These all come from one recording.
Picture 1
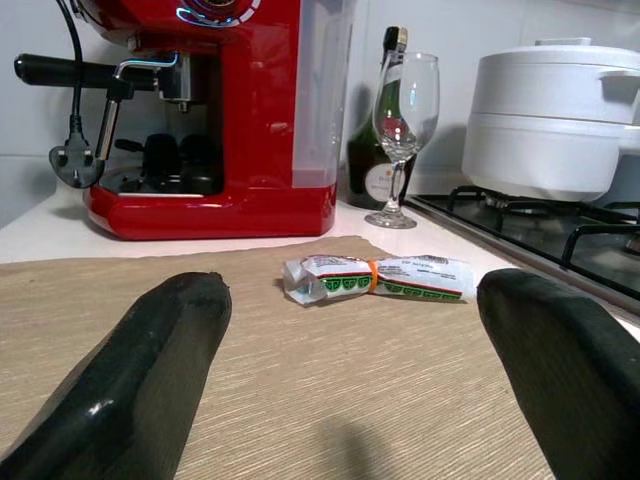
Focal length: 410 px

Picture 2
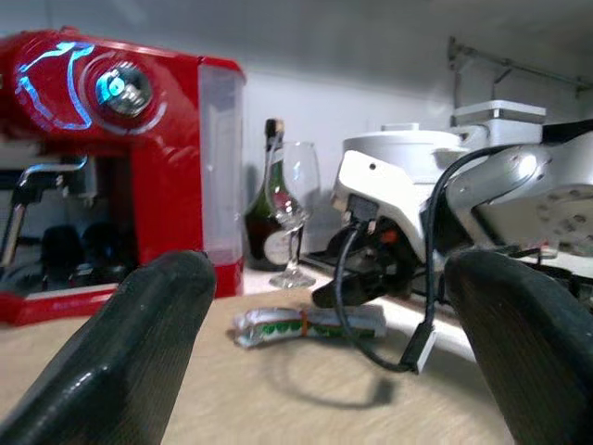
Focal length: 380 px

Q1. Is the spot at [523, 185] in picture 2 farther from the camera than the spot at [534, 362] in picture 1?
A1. yes

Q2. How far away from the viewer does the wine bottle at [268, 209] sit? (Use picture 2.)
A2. 22.7 inches

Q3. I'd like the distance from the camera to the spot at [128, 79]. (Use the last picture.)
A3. 13.4 inches

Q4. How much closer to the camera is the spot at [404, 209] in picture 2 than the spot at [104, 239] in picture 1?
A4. 4.1 inches

